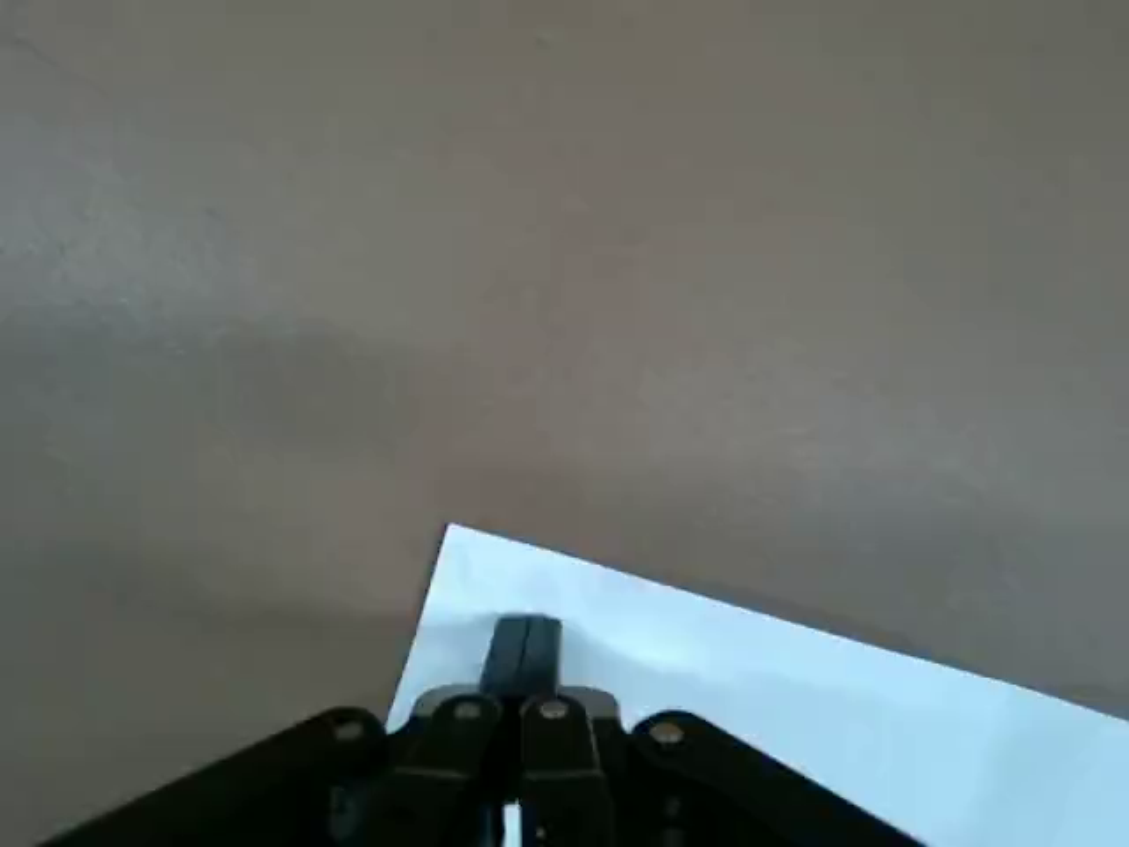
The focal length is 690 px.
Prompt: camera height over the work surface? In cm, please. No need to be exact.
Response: About 16 centimeters

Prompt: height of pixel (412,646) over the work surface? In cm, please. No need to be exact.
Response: About 0 centimeters

